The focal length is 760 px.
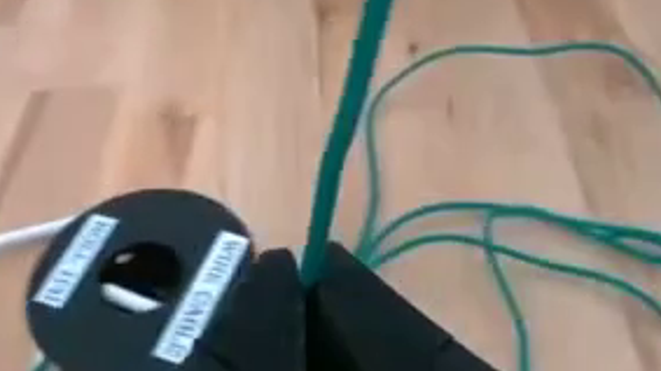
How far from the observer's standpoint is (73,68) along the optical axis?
0.338 meters

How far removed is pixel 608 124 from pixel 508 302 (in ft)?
0.298

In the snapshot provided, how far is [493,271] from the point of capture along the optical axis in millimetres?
250

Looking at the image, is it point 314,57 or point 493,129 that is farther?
point 314,57

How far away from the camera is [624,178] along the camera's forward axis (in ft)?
0.899

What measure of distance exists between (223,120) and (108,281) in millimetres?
107

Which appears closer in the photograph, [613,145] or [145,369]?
[145,369]

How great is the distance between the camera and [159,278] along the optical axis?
218 millimetres

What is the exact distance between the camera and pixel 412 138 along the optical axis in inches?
11.57

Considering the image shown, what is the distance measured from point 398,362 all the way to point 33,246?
0.226 metres

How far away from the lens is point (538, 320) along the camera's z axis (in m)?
0.237

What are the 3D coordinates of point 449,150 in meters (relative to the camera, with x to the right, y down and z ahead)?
(0.043, -0.013, 0.288)

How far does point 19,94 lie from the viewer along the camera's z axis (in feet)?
1.076

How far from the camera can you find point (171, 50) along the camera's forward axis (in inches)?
13.49

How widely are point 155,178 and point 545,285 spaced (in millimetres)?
144

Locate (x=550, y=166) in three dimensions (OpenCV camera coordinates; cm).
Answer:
(7.7, -0.7, 27.9)

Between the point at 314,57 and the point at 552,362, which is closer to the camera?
the point at 552,362

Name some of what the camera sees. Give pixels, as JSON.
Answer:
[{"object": "teal-green wire", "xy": [353, 73]}]
